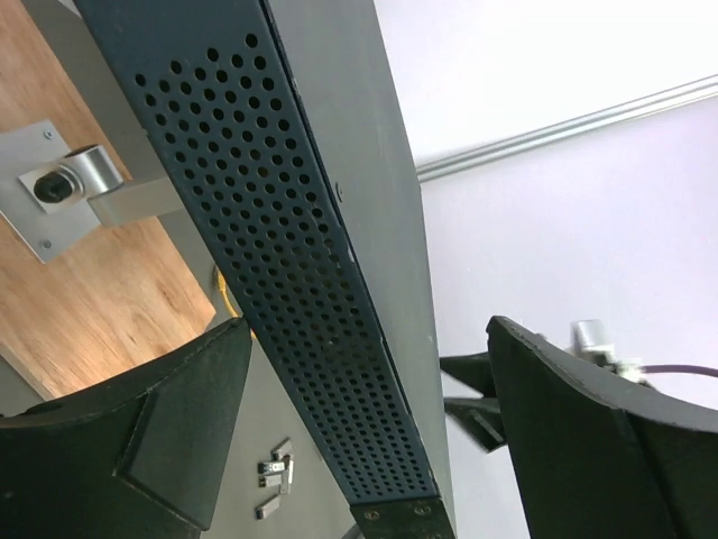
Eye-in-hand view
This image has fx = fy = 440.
Input: Please tell me the depth of the spot at <310, 418> as seen from the camera. In cm, please.
Output: Estimated at 16.8 centimetres.
Input: How far is the spot at <218, 139> from where the picture was taken? In cm, please.
Output: The camera is 11.2 centimetres from the spot at <218, 139>.
Input: What's the camera's distance to the spot at <388, 322>? In cm, please.
Output: About 15.8 centimetres from the camera.
Input: the spot at <231, 472> further from lens than the spot at <137, 262>
Return a boolean.
Output: True
Input: How far into the scene is the spot at <141, 393>, counting from the camera? In cm, please.
Output: I'd estimate 8.4 centimetres.
Input: camera to the spot at <390, 399> distance pls
In cm, please.
Output: Maybe 16.0 centimetres.
